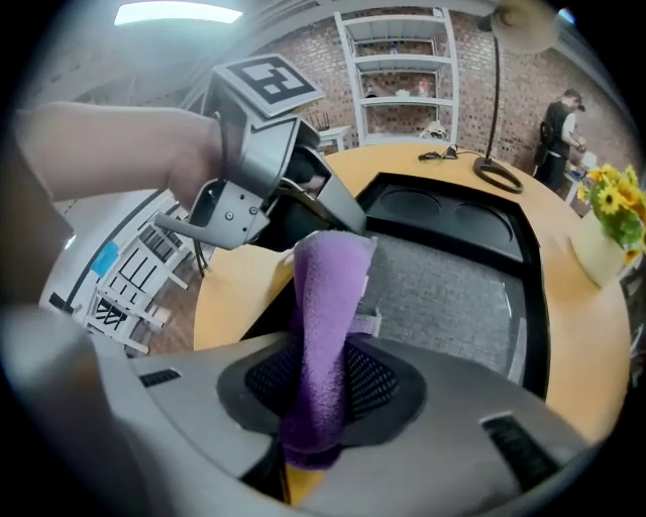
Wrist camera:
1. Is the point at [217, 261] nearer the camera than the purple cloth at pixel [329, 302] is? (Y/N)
N
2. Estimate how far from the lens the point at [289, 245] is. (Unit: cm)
I'd estimate 16.8 cm.
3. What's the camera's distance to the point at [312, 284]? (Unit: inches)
3.8 in from the camera.
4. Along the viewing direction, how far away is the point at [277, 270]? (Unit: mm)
The depth is 187 mm.
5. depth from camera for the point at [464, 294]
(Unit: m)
The point at [464, 294] sits about 0.108 m away.
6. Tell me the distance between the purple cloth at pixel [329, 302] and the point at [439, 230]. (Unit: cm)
I'd say 14.6 cm.
